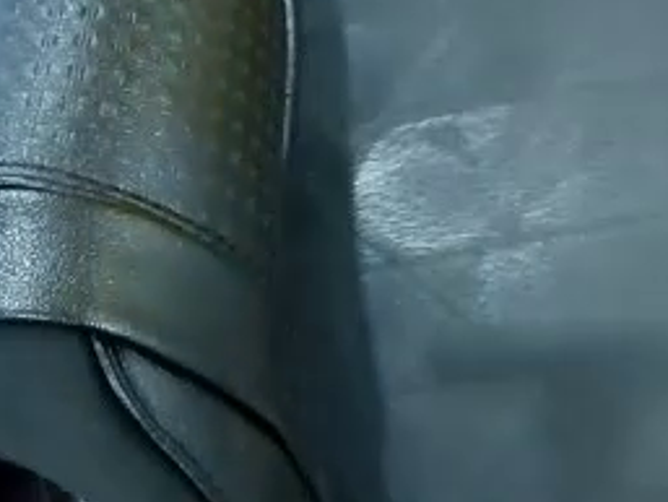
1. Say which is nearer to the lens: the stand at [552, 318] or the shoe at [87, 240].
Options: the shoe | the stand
the shoe
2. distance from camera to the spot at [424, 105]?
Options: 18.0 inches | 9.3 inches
9.3 inches
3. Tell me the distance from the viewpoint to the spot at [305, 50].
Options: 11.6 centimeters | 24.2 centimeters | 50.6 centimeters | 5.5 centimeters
24.2 centimeters
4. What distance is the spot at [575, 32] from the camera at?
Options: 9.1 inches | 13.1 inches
9.1 inches
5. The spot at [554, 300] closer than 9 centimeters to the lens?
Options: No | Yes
No
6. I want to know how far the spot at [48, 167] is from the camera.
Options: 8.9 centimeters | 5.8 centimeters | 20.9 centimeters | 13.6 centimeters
13.6 centimeters
